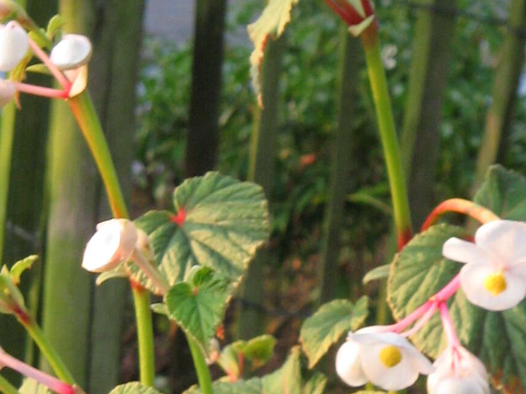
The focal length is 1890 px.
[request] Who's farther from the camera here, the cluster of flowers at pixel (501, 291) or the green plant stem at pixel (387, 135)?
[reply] the green plant stem
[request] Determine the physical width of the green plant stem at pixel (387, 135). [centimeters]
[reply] roughly 0.5cm
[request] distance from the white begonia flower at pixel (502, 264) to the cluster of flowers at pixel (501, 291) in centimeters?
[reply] roughly 0.6cm
